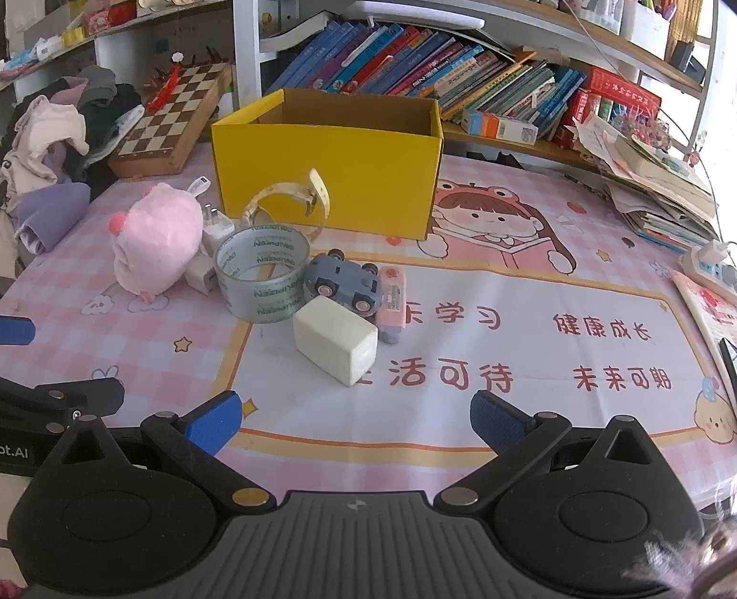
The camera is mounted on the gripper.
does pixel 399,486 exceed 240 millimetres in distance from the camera no
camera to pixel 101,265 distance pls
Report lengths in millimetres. Somewhere near 321 millimetres.
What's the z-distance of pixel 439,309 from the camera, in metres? It's 0.305 metres away.
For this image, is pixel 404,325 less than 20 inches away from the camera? yes
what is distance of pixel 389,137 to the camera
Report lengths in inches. It's 12.0 inches away.
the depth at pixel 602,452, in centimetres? 6.2 centimetres, roughly.
